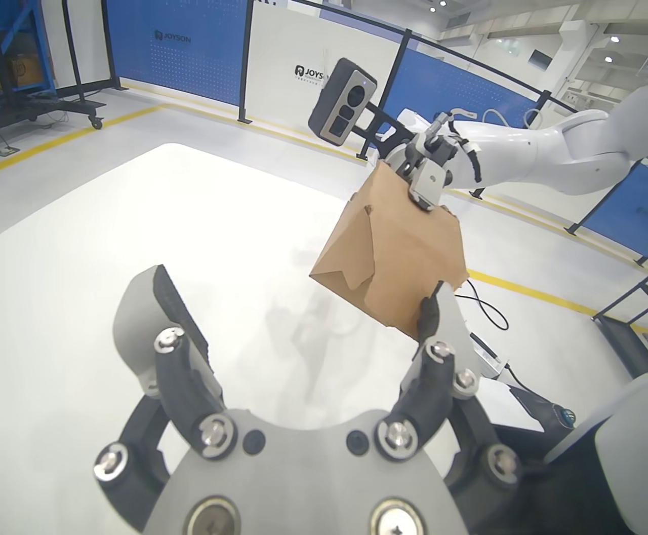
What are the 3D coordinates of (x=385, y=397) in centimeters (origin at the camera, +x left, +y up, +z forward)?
(-8.7, -14.4, 27.3)

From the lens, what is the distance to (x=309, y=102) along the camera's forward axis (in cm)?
247.4

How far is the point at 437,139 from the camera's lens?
0.196m

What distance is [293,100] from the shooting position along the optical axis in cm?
248.6

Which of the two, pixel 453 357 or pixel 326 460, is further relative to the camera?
pixel 453 357

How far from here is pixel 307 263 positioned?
39.3 centimetres

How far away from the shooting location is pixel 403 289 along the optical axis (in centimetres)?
13.3

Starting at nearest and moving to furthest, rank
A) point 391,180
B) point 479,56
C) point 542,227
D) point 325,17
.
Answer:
point 391,180 → point 325,17 → point 542,227 → point 479,56

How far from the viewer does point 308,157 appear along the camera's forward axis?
7.950 feet

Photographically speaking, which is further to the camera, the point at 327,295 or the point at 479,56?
the point at 479,56

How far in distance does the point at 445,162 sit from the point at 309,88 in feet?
9.212

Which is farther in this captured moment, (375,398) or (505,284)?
(505,284)

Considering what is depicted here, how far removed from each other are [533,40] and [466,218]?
340.4 centimetres

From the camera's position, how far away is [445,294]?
10.9 centimetres

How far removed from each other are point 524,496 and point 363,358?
23.34 inches

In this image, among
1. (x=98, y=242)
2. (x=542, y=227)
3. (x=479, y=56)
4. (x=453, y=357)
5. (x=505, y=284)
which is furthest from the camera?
(x=479, y=56)

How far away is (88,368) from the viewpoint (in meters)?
0.205

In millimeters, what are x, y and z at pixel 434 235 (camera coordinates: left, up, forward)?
(-81, 23, 156)

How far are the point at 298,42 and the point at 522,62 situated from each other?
3.564 m

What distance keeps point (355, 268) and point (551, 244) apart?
3.333 m

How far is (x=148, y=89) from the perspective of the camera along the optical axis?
8.495ft

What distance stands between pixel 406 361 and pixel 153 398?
31.2cm

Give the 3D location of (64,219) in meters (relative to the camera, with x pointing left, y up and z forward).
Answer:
(0.339, 0.072, 0.313)
